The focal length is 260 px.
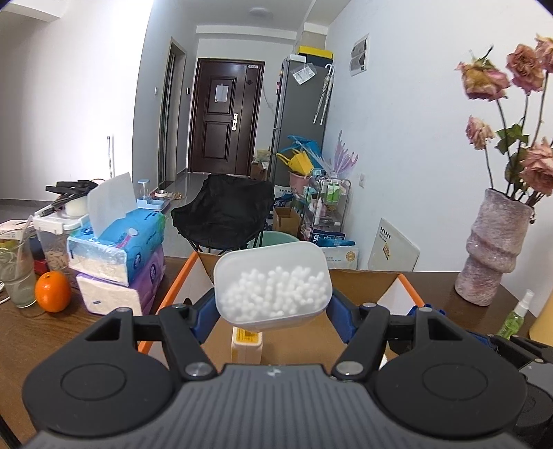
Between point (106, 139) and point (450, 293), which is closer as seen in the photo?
point (450, 293)

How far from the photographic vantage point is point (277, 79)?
384.8 cm

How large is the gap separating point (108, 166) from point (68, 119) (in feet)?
2.584

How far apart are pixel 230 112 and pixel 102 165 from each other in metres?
2.551

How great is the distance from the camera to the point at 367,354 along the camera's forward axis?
6.6cm

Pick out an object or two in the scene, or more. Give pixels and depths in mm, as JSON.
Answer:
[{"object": "swab tub", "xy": [272, 283], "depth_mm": 126}]

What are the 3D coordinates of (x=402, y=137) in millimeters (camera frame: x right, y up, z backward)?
(687, 499, -1212)

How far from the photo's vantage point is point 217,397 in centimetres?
4.8

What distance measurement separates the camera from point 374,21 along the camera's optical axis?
137.4 centimetres

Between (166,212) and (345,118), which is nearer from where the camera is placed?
(345,118)

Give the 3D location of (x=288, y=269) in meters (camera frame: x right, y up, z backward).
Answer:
(0.007, -0.020, -0.130)

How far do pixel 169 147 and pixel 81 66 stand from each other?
187.4 cm

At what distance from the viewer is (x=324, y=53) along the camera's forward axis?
242.9cm

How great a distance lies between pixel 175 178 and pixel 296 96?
2167mm

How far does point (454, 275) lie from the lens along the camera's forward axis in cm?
53.4

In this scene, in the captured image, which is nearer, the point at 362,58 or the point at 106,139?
the point at 362,58

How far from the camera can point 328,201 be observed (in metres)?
1.821

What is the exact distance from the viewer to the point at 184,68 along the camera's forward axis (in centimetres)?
317.6
